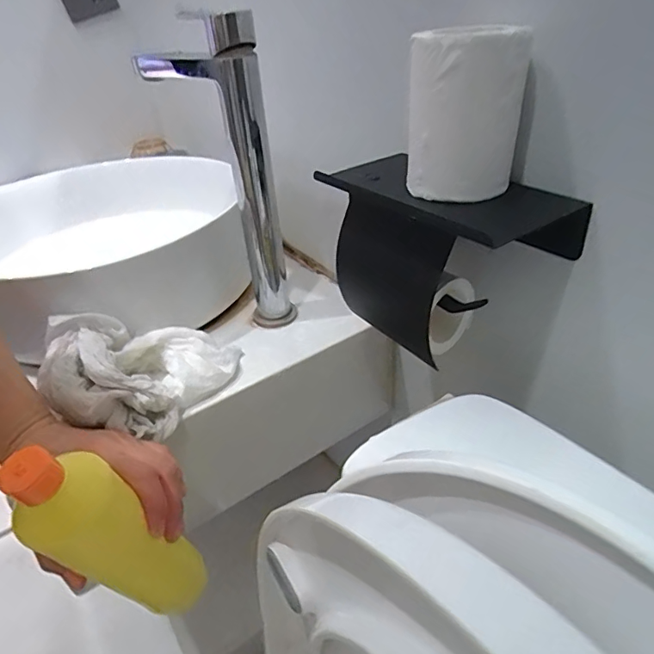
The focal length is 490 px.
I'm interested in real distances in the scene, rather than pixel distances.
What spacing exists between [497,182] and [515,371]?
236 mm

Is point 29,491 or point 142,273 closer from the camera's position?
point 29,491

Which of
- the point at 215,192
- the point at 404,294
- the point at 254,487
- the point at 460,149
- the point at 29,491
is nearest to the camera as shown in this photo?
the point at 29,491

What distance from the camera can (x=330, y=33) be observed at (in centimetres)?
47.4

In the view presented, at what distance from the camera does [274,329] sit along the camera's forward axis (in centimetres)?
54.1

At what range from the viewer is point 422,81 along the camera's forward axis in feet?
1.005

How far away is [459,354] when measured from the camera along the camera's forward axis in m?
0.520

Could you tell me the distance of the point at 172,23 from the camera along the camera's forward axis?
73.2cm

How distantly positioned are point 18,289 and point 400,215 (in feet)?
1.166

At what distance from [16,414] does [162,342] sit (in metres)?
0.135

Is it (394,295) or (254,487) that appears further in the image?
(254,487)

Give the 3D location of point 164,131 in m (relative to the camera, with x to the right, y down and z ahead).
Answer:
(-0.291, -0.351, 0.875)

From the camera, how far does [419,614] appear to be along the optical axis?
20.5cm

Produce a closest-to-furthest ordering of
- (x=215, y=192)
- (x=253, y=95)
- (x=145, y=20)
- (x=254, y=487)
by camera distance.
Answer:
1. (x=253, y=95)
2. (x=254, y=487)
3. (x=215, y=192)
4. (x=145, y=20)

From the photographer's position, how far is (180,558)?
0.402 meters

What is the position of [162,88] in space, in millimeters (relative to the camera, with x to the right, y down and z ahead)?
(-283, -410, 837)

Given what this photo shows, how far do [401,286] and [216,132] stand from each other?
1.897 ft

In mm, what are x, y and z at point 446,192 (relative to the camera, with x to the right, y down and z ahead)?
(79, -89, 324)

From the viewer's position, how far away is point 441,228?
0.299 metres

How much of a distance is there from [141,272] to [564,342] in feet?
1.440

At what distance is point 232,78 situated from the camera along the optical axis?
41.2 centimetres

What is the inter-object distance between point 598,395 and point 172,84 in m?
0.778
